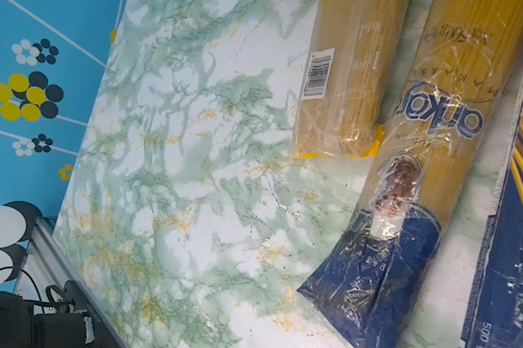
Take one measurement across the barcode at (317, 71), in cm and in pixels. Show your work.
True span ≈ 3.7 cm
Edge pixels: (312, 98), (322, 51)
Span in the image = √((322 - 312)² + (98 - 51)²) = 48 px
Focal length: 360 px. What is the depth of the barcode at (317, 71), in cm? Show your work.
Depth = focal length × true span / span in the image = 360 × 3.7 / 48 = 27.8 cm
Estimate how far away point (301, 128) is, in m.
0.296
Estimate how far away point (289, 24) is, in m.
0.365
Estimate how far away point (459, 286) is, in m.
0.238
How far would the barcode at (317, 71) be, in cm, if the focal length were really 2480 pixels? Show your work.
Depth = focal length × true span / span in the image = 2480 × 3.7 / 48 = 191.2 cm
